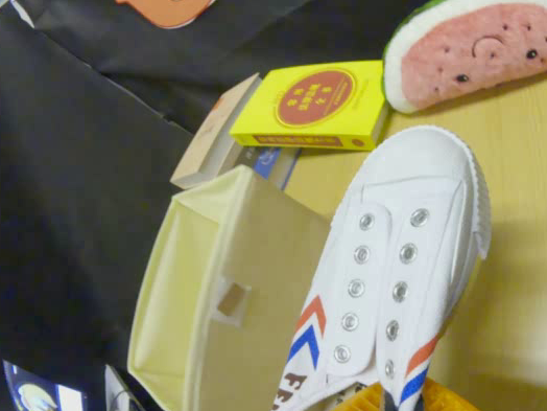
**Question:** Tell me the distance between the camera and the surface at 308,111. Report lengths in centimetres. Roughly is fine. Digits only.
**Answer:** 50

**Question:** Let me know the depth of the surface at 219,54. Report lengths in centimetres. Roughly is fine. Digits only.
**Answer:** 79

**Question:** Depth estimate for the surface at 467,133, please. Report lengths in centimetres. Roughly is fine. Digits only.
**Answer:** 34

**Question:** distance from the surface at 236,219 to the surface at 198,209 (centimetres)? Roughly is fine. Digits only.
**Answer:** 18

**Question:** Of the surface at 284,140 and the surface at 236,219, which has the smaller depth?
**Answer:** surface at 236,219

**Question:** Estimate the camera's range to the surface at 175,91. Report lengths in centimetres. Roughly is fine. Digits only.
**Answer:** 95

**Question:** What's the distance to the surface at 198,209 from the camera position (centimetres)? Roughly is fine. Digits only.
**Answer:** 47

